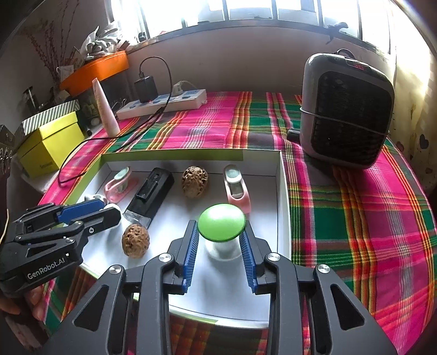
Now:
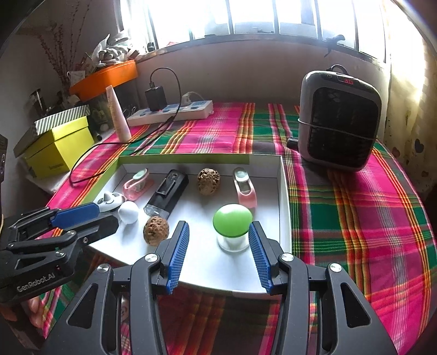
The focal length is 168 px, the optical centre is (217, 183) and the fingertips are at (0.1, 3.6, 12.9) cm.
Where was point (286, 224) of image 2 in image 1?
[285, 232]
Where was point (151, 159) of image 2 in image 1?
[135, 155]
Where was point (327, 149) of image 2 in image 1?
[333, 144]
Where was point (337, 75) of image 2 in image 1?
[345, 59]
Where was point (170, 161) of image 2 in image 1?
[155, 158]
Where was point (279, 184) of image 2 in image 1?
[278, 184]
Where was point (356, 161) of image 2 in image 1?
[364, 157]
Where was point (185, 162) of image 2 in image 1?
[171, 158]
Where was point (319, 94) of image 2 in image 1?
[324, 80]
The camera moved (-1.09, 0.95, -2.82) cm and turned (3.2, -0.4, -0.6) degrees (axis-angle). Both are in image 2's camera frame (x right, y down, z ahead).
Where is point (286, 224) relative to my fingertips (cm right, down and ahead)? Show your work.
Match in image 1: (285, 232)
Lens distortion: too large to triangulate
Depth by eye ≈ 13.0 cm
Right of the camera ≈ 5.8 cm
Down from the camera ≈ 3.4 cm
Offset = (right, down, depth) - fingertips = (5.8, 3.4, 13.0) - (0.1, 3.6, 12.9) = (5.7, -0.2, 0.1) cm
Between the fingers? no
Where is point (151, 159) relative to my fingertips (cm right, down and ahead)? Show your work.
Match in image 1: (135, 155)
Lens distortion: too large to triangulate
Depth by eye ≈ 22.3 cm
Right of the camera ≈ -9.3 cm
Down from the camera ≈ -3.4 cm
Offset = (right, down, depth) - fingertips = (-9.3, -3.4, 22.3) - (0.1, 3.6, 12.9) = (-9.4, -7.0, 9.4) cm
Between the fingers? no
